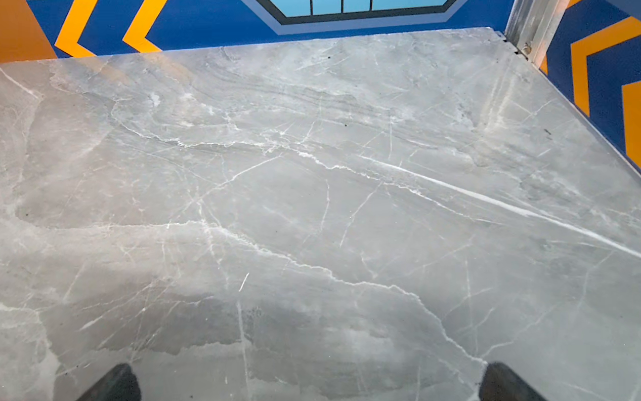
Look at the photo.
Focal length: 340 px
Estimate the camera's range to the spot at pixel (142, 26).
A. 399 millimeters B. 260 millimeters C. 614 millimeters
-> A. 399 millimeters
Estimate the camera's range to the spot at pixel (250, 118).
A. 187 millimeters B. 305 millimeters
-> B. 305 millimeters
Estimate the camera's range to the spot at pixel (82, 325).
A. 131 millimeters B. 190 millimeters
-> B. 190 millimeters
